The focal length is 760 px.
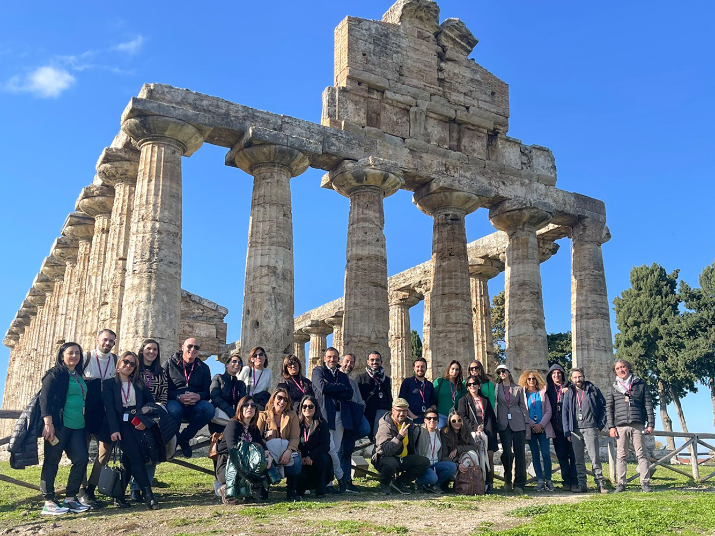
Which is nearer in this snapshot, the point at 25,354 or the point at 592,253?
the point at 592,253

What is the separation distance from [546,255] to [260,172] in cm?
1278

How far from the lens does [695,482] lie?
1554cm

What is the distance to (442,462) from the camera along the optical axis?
1271 cm

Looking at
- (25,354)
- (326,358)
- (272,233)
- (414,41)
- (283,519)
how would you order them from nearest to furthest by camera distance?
(283,519)
(326,358)
(272,233)
(414,41)
(25,354)

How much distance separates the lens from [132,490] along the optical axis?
10896 mm

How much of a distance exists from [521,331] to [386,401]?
469 inches

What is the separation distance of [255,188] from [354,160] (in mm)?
3102

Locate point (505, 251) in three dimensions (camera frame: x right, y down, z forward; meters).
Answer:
(5.62, -0.62, 29.12)

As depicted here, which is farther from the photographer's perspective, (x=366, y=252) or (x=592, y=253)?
(x=592, y=253)

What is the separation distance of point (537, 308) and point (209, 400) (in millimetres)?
15588

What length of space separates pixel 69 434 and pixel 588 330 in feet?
63.6

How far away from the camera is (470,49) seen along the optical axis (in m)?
25.8

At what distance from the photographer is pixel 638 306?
49230 mm

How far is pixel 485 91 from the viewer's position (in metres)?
25.8

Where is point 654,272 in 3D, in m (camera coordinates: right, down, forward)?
(19.06, 0.29, 49.18)

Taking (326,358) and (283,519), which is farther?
(326,358)

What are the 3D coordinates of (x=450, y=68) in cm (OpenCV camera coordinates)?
(308, -658, 2519)

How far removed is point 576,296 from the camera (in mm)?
26577

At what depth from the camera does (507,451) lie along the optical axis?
45.3 feet

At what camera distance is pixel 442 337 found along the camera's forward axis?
76.0 feet

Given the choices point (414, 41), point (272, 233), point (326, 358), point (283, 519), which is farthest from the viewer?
point (414, 41)

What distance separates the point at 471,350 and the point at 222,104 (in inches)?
406
